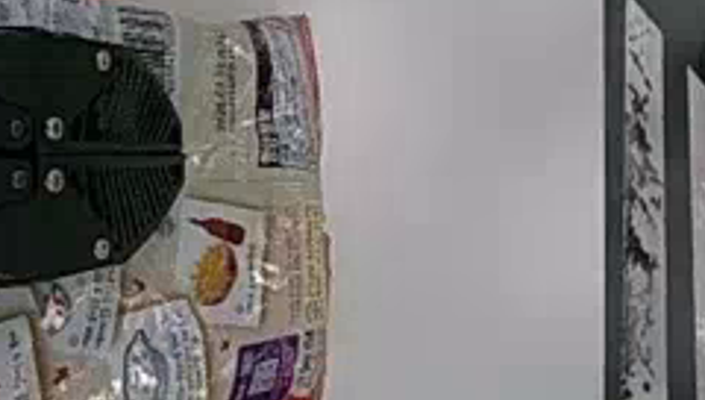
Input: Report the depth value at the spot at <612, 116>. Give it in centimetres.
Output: 236.7 centimetres.
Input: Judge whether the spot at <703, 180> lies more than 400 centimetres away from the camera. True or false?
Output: False.
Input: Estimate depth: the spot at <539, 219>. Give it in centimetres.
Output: 44.9 centimetres.
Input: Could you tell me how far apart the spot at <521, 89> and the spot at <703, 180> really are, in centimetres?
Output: 305.6 centimetres.
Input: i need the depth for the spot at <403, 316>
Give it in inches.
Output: 13.5 inches.
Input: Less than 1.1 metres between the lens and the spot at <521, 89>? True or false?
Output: True.
